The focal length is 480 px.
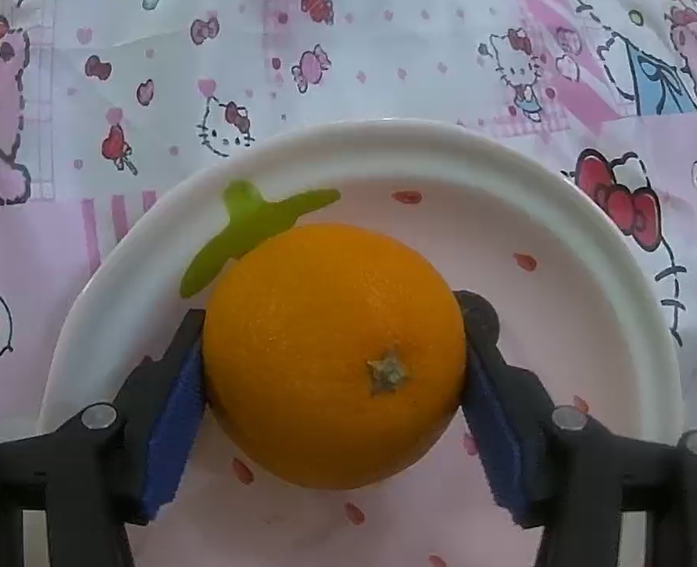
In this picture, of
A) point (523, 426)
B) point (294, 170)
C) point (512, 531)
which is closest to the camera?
point (523, 426)

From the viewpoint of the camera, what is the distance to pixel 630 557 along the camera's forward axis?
130mm

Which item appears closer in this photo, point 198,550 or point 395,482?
point 198,550

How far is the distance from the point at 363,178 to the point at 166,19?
78 mm

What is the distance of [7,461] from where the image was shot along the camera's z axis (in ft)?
0.220

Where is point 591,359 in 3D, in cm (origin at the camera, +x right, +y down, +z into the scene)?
(8.7, 3.0, 15.8)

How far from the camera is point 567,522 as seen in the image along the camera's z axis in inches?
2.34

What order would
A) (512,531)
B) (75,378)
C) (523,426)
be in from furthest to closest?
(512,531)
(75,378)
(523,426)

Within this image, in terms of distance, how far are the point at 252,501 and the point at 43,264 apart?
3.55 inches

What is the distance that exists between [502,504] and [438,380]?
0.100ft

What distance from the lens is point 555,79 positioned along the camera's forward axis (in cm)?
16.8

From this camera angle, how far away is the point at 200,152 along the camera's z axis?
130 millimetres

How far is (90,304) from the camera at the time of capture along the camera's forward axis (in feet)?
0.355

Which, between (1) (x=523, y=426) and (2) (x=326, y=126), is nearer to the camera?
(1) (x=523, y=426)

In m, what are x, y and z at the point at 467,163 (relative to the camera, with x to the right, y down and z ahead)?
(0.037, -0.036, 0.141)

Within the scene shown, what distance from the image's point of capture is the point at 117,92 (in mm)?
122

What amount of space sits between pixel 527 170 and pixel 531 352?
0.204ft

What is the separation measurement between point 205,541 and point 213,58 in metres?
0.143

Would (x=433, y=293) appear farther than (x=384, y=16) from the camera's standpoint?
No

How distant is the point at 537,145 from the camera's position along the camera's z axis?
165 millimetres

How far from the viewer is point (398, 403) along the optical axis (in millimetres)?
93

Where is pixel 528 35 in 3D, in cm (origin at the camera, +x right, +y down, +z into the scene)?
(7.5, -9.8, 16.8)

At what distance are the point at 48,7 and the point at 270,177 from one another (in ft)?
0.306
